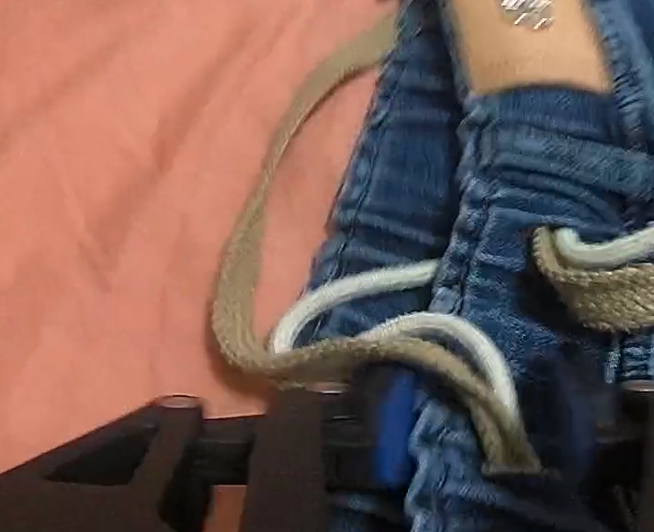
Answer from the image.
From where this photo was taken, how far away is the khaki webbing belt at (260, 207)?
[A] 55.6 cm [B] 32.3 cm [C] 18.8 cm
C
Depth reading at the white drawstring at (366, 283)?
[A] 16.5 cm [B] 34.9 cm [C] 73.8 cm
A
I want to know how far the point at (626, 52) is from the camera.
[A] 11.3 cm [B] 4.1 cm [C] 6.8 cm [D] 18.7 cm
D
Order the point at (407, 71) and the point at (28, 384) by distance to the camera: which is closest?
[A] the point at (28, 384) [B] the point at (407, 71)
A
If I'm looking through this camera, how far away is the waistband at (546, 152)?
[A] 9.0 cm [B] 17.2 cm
B
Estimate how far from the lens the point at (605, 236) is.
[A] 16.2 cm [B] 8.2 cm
A
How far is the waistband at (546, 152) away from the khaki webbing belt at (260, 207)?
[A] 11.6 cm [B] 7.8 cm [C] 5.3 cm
B
